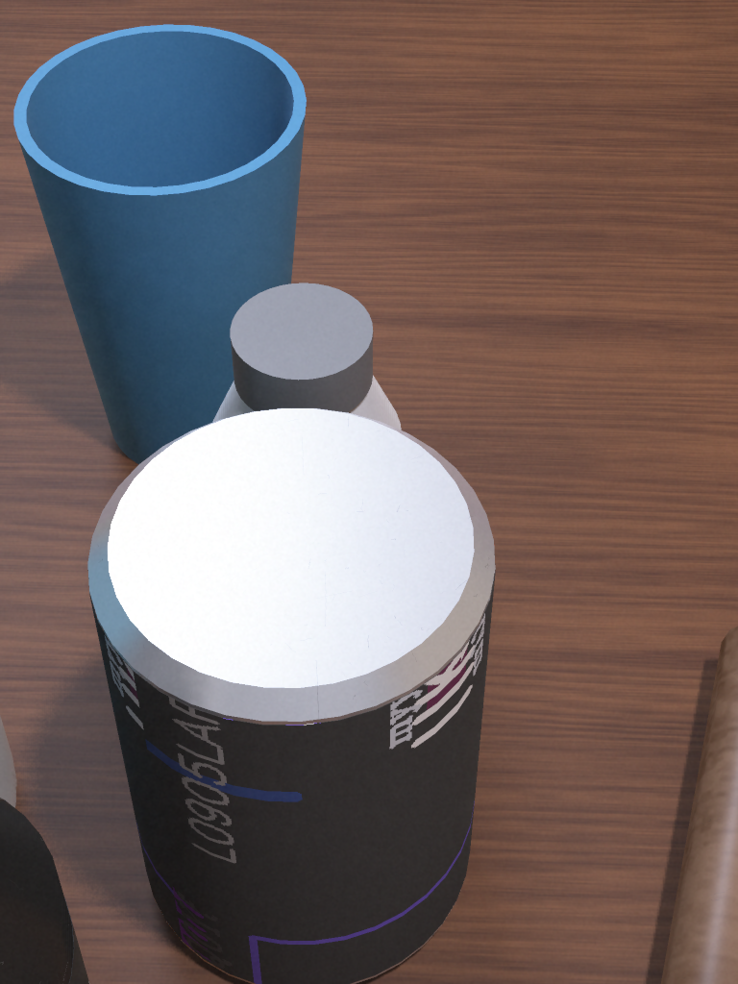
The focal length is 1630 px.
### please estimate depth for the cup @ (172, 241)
38.0 cm

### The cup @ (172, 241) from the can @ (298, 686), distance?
14.5 cm

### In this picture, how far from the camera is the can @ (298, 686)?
27.3 cm

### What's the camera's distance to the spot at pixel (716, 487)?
45.1 cm

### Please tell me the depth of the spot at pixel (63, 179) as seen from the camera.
37.2 cm

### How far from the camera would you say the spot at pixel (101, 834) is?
37.8 cm

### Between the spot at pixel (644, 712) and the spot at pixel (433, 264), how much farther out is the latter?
11.3 cm

